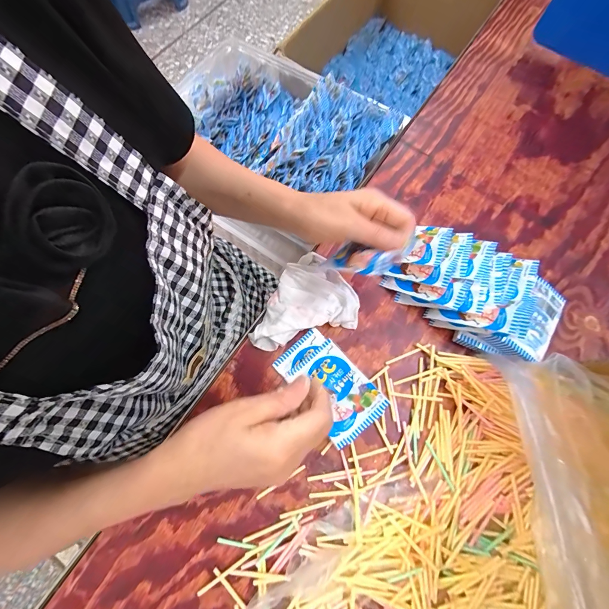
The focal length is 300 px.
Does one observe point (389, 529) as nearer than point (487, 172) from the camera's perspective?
Yes

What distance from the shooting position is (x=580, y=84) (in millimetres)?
534

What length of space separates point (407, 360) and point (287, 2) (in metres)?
1.828

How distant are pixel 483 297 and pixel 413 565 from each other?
0.292 metres

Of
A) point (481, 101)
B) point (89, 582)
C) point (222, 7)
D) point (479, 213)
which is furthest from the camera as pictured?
point (222, 7)

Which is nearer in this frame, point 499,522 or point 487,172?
point 499,522

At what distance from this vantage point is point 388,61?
0.886 m

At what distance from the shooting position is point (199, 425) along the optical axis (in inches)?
8.67

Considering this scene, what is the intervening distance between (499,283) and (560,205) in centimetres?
22.4

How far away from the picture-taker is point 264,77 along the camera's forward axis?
661 millimetres

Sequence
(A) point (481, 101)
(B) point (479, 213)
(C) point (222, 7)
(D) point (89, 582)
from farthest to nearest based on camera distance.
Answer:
(C) point (222, 7), (A) point (481, 101), (B) point (479, 213), (D) point (89, 582)

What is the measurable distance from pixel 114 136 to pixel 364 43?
99.7cm

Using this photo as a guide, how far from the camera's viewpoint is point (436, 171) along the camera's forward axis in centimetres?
47.5

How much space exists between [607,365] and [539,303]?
93 mm

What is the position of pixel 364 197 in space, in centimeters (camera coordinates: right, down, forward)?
(5.6, -9.9, 28.1)

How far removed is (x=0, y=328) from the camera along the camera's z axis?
0.507 ft

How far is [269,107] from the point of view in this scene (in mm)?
657

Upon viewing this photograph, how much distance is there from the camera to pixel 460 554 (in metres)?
0.306

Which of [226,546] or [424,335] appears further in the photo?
[424,335]

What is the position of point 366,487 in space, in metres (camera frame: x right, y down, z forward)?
(0.068, 0.202, 0.333)

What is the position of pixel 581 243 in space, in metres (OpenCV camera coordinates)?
(0.405, -0.090, 0.441)

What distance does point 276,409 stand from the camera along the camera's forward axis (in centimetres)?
23.2

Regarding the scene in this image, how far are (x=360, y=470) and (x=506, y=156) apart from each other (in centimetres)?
51.9
